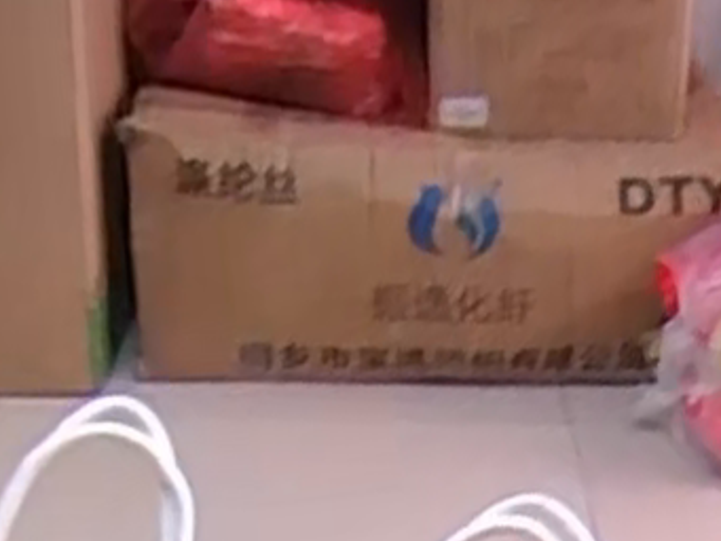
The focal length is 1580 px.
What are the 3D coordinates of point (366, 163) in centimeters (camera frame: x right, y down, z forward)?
(0.8, -11.0, 165.5)

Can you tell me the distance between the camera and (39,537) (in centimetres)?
95.8

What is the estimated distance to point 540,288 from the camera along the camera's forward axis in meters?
1.685

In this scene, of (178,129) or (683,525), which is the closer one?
(683,525)

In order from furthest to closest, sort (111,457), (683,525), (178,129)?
(178,129) > (683,525) > (111,457)

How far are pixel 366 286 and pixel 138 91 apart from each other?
12.62 inches

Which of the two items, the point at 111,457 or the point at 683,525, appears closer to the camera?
the point at 111,457

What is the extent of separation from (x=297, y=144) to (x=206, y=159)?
0.097 m

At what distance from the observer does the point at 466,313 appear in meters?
1.700

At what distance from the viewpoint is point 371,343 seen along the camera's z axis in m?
1.727

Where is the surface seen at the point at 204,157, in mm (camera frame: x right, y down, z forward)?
(-156, -114, 1633)

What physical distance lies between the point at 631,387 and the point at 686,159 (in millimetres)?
254

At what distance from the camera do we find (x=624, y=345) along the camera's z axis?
5.702ft

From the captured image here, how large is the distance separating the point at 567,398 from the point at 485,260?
19.6cm

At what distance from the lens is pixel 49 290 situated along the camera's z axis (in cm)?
167.5

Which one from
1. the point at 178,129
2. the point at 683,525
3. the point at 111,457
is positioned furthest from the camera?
the point at 178,129

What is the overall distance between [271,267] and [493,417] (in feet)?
0.955

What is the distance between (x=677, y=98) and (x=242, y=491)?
2.176ft

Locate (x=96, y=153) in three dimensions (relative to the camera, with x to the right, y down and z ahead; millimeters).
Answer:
(-266, -118, 1651)

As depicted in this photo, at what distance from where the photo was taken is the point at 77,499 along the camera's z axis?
37.21 inches

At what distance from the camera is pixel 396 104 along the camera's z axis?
1847mm

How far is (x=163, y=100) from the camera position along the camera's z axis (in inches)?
67.70
